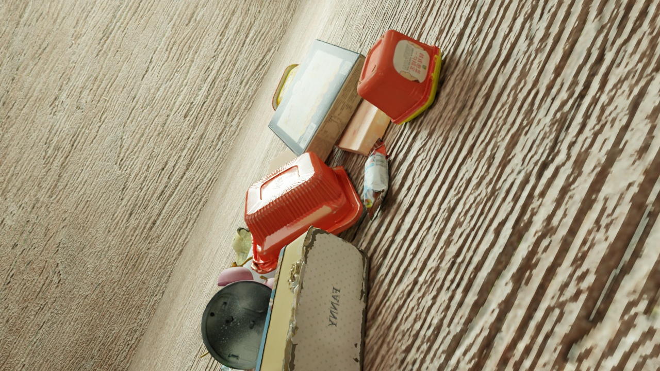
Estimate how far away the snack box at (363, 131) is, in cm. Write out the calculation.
Endpoints: (375, 106), (347, 151)
Actual size ≈ 8.0 cm
Size in pixels = √((375 - 347)² + (151 - 106)²) = 53 px
Focal length ≈ 470 px
Depth = focal length × actual size / size in pixels = 470 × 8.0 / 53 = 70.9 cm
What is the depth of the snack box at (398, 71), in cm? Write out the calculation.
Endpoints: (426, 44), (395, 123)
Actual size ≈ 10.4 cm
Size in pixels = √((426 - 395)² + (123 - 44)²) = 85 px
Depth = focal length × actual size / size in pixels = 470 × 10.4 / 85 = 57.5 cm
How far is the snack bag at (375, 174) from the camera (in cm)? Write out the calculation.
Endpoints: (377, 139), (373, 219)
Actual size ≈ 9.8 cm
Size in pixels = √((377 - 373)² + (219 - 139)²) = 80 px
Depth = focal length × actual size / size in pixels = 470 × 9.8 / 80 = 57.6 cm
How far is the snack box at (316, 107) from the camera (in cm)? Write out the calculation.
Endpoints: (352, 50), (295, 154)
Actual size ≈ 19.5 cm
Size in pixels = √((352 - 295)² + (154 - 50)²) = 119 px
Depth = focal length × actual size / size in pixels = 470 × 19.5 / 119 = 77.0 cm
